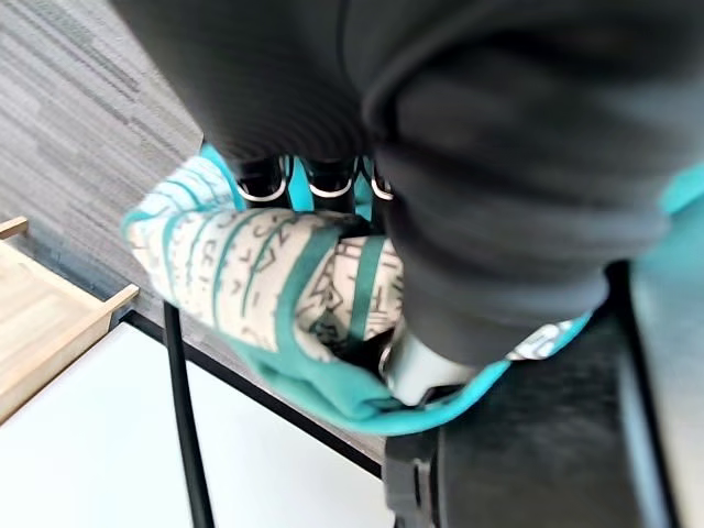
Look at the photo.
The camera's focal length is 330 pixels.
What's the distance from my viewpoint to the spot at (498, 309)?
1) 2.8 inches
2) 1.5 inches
1) 2.8 inches
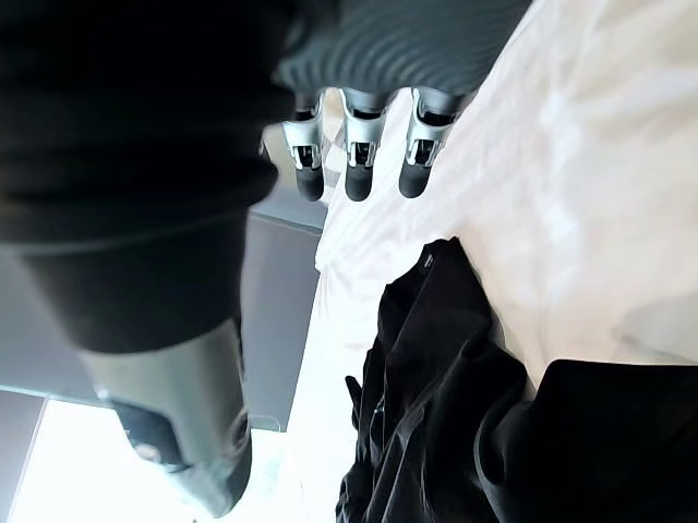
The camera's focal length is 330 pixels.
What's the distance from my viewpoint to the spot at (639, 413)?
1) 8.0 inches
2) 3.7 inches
2) 3.7 inches
